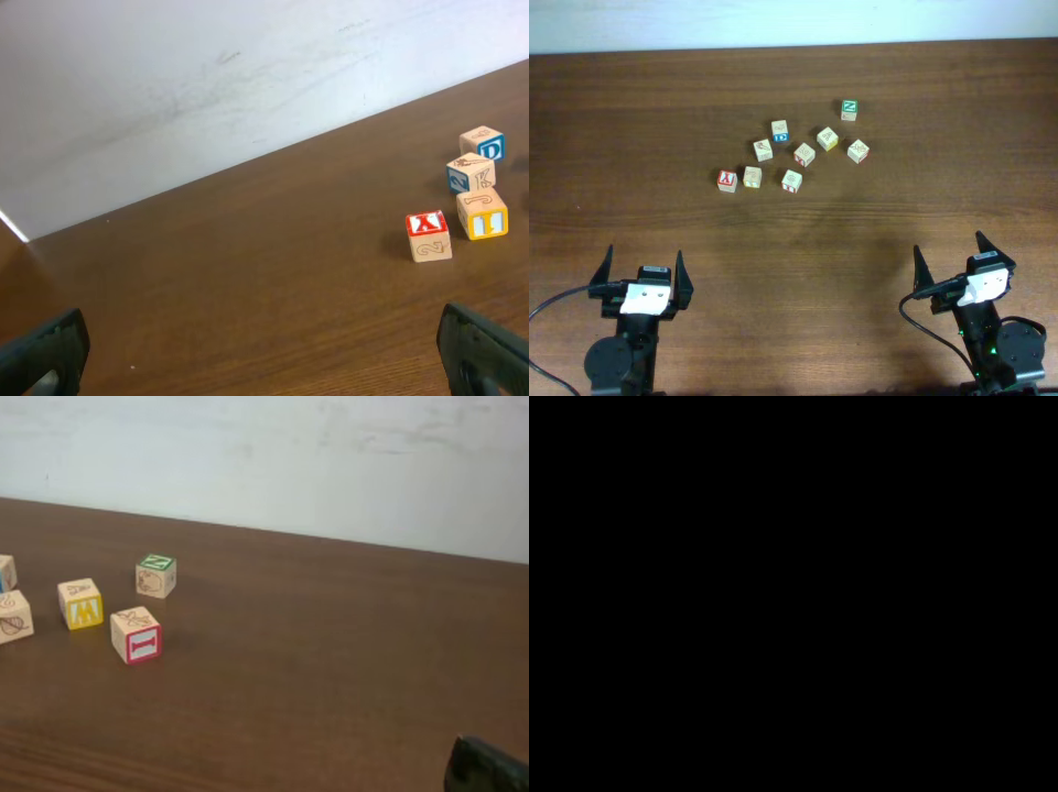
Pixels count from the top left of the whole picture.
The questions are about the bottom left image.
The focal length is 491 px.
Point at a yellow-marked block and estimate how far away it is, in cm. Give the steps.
Location: (82, 604)
Edges: (76, 580), (86, 628)
Apparent span = √((86 − 76)² + (628 − 580)²) = 49 px
Physical span ≈ 4.3 cm
Distance = focal length × physical span / apparent span = 491 × 4.3 / 49 = 43.1 cm
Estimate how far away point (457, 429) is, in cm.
53.2
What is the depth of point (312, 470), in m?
0.586
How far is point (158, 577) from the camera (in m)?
0.459
